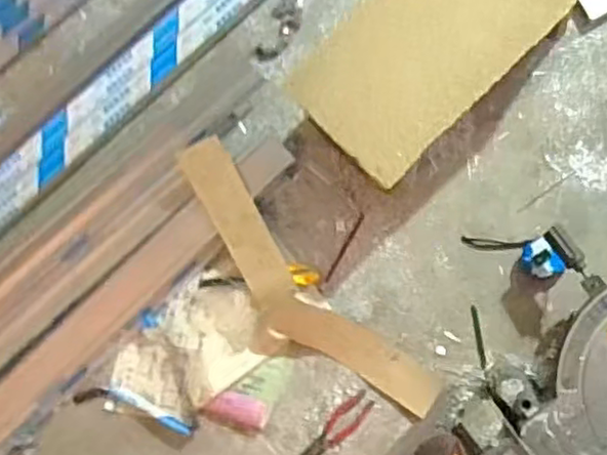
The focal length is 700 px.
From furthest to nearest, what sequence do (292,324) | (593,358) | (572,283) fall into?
(292,324), (572,283), (593,358)

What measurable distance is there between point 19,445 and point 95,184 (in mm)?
469

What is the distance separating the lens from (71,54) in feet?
4.842

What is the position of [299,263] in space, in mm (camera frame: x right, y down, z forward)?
(4, 64, 1288)

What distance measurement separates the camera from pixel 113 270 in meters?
1.360

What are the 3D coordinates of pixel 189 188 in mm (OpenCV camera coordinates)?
(-187, -71, 1304)

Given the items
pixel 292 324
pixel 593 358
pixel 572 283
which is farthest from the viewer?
pixel 292 324

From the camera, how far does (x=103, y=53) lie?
1.467 metres

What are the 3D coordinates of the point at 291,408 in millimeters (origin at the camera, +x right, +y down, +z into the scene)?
(-10, 318, 1271)

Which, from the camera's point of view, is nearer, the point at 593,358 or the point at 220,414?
the point at 593,358

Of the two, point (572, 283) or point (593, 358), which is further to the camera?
point (572, 283)

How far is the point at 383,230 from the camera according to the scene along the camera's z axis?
4.160ft

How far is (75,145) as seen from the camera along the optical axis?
1.400 meters

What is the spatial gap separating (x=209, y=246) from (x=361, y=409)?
1.303 ft

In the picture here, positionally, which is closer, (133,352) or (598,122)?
(598,122)

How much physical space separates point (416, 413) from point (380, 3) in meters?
0.697

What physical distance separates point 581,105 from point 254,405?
2.616 ft

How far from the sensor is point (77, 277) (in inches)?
53.46

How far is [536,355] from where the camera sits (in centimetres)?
117.7

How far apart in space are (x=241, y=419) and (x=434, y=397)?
340mm

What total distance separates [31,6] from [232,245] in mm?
565

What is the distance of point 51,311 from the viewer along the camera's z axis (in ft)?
4.468

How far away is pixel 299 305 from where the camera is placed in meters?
1.271
